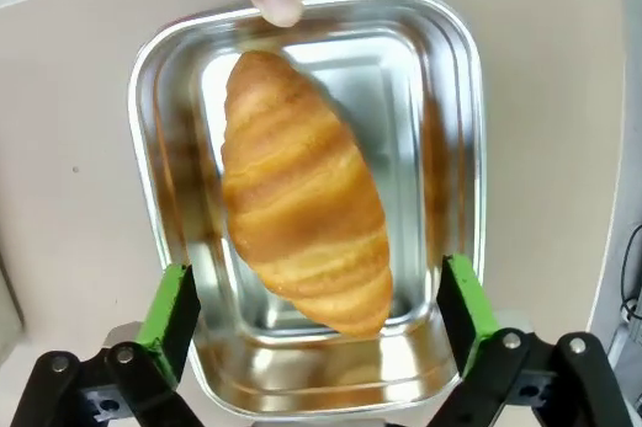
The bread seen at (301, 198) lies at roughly 168 millimeters from the camera.
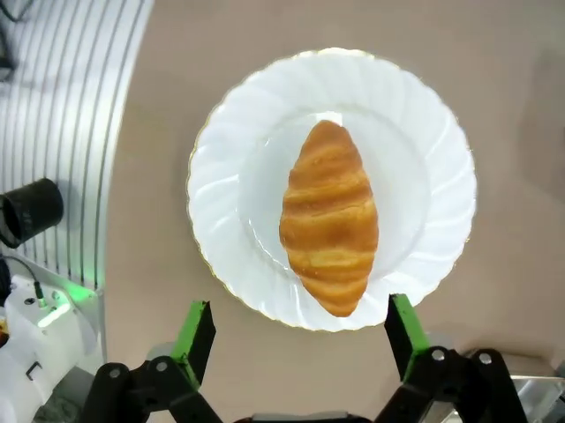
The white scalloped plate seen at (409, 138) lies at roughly 216 millimeters from the camera.
